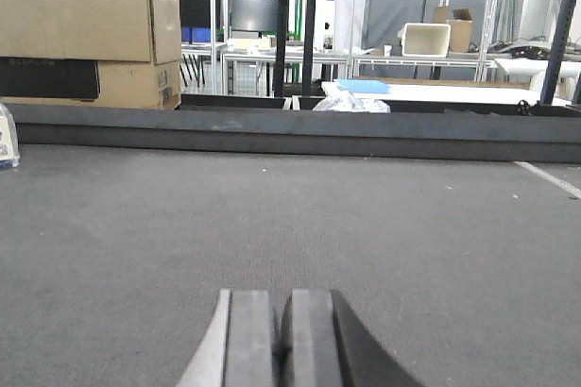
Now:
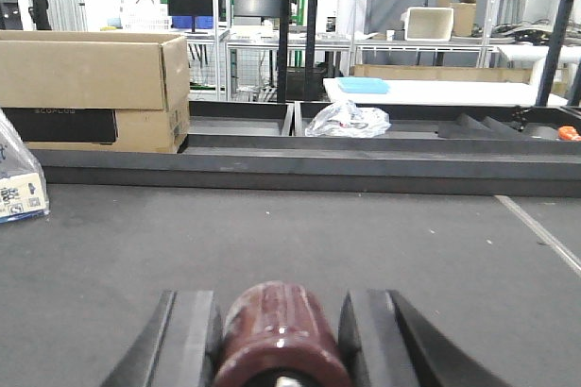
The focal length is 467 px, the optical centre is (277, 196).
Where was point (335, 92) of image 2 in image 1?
[334, 92]
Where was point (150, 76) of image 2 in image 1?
[137, 24]
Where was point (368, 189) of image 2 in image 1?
[375, 153]
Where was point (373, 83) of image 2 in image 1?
[373, 85]
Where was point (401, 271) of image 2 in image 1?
[418, 219]
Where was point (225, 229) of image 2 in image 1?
[215, 182]
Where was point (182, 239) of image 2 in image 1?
[166, 189]
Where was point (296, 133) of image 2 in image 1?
hidden
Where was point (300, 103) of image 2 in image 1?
[298, 97]
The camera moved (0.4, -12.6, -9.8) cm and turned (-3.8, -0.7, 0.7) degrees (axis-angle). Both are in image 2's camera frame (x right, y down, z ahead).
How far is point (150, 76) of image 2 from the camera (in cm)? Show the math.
Match in image 1: (137, 24)
Lens distortion: small
Corrected for the turn = (137, 24) rotated by (3.8, 0.7, -0.7) degrees = (137, -10)
Shift in y = -10 - 76 = -86 px
Pixels from centre = -10 - 196 = -206 px
Depth = (focal length * move down - pixels from centre * move ahead) / shift = (467 * (-12.6) - (-206) * (-9.8)) / (-86) = (-5884.2 - 2018.8) / (-86) = -7903 / (-86) = 91.9 cm
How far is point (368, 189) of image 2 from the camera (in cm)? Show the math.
Match in image 1: (375, 153)
Lens distortion: small
Corrected for the turn = (375, 153) rotated by (3.8, 0.7, -0.7) degrees = (381, 120)
Shift in y = 120 - 189 = -69 px
Pixels from centre = 120 - 196 = -76 px
Depth = (focal length * move down - pixels from centre * move ahead) / shift = (467 * (-12.6) - (-76) * (-9.8)) / (-69) = (-5884.2 - 744.8) / (-69) = -6629 / (-69) = 96.1 cm
